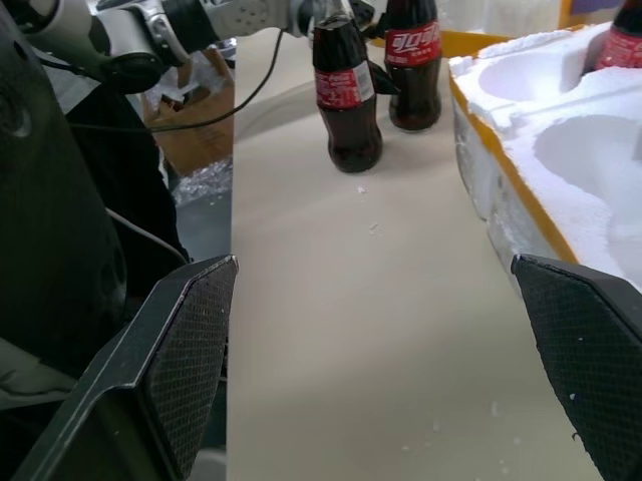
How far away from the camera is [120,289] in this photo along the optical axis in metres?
0.357

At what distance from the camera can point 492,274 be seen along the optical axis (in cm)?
29.3

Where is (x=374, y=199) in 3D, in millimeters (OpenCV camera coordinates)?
(55, -39, 376)

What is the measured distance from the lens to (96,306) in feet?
1.029

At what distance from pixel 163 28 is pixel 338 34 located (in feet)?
0.653

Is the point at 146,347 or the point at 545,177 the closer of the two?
the point at 146,347

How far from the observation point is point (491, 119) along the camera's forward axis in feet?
0.785

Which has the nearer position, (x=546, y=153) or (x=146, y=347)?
(x=146, y=347)

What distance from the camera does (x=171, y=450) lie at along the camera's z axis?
0.063 metres

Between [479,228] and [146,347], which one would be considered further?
[479,228]

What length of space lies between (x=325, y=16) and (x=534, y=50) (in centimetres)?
16.6

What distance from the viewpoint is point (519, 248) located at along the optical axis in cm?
24.2

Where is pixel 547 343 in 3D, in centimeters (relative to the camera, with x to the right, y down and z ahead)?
(5.1, 2.3, 8.7)

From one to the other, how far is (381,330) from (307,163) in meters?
0.220

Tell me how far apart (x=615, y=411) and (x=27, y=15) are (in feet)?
1.432

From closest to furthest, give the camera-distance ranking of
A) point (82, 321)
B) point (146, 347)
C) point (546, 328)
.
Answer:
1. point (146, 347)
2. point (546, 328)
3. point (82, 321)

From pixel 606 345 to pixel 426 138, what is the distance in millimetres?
376

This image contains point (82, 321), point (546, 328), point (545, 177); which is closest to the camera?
point (546, 328)

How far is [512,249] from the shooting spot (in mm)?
253

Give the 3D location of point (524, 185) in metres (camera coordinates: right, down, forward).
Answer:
(0.110, -0.029, 0.208)

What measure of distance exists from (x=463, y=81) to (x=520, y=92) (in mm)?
62

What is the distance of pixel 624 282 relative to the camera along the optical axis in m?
0.074

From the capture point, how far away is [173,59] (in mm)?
417
